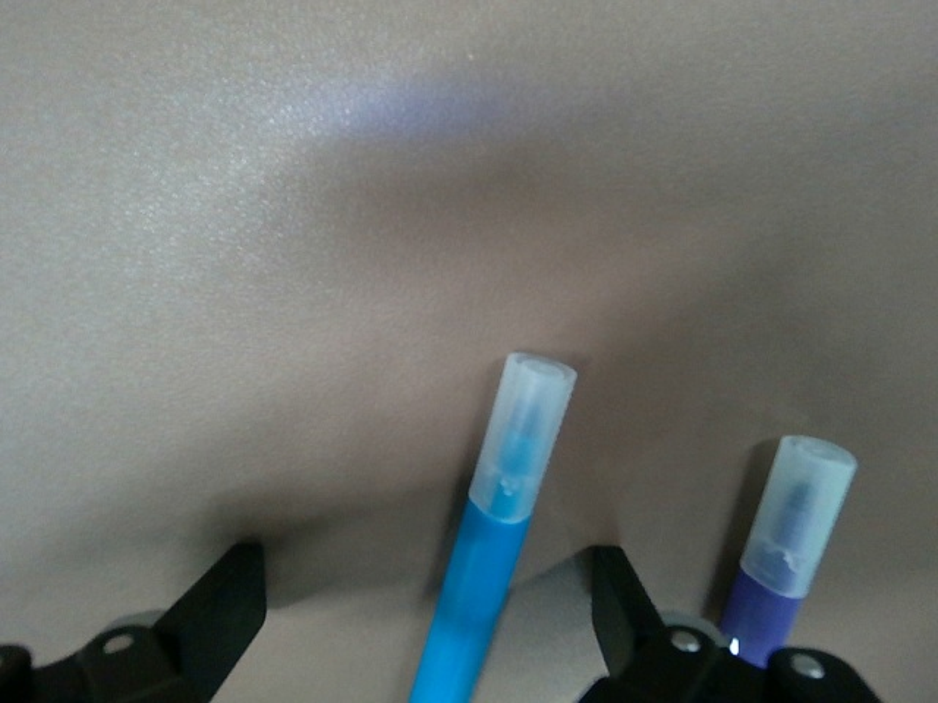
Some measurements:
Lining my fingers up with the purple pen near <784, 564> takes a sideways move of 8 centimeters to the right.
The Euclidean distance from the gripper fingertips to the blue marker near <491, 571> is 4 centimeters.
